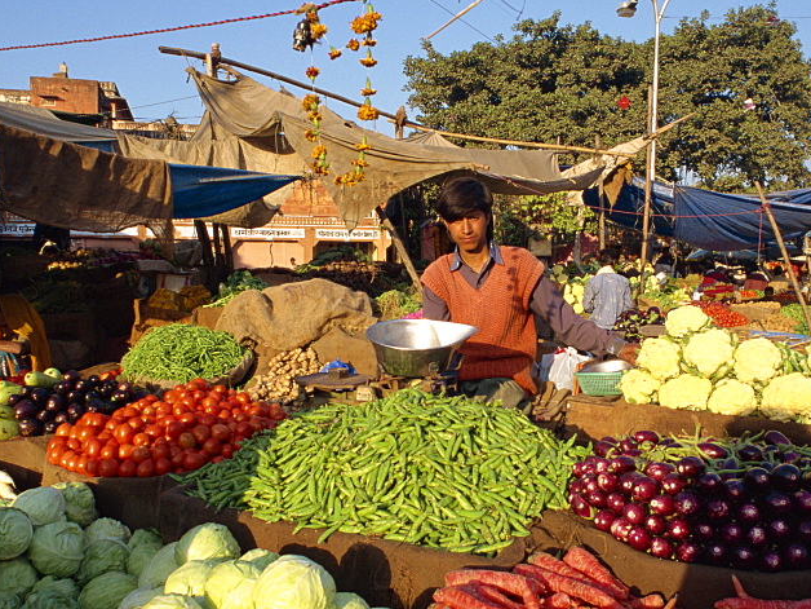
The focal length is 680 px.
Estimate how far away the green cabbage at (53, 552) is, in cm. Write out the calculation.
Endpoints: (57, 521), (57, 577)
Actual size: about 27.7 cm
Size in pixels = 577 - 521 = 56 px
Distance = focal length * actual size / size in pixels = 680 * 27.7 / 56 = 336.4 cm
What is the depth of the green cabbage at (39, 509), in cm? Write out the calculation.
Endpoints: (12, 506), (66, 506)
Actual size: about 27.3 cm
Size in pixels = 66 - 12 = 54 px
Distance = focal length * actual size / size in pixels = 680 * 27.3 / 54 = 343.8 cm
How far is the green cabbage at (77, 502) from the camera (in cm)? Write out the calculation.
Endpoints: (66, 482), (87, 525)
Actual size: about 26.7 cm
Size in pixels = sqrt((87 - 66)^2 + (525 - 482)^2) = 48 px
Distance = focal length * actual size / size in pixels = 680 * 26.7 / 48 = 378.2 cm
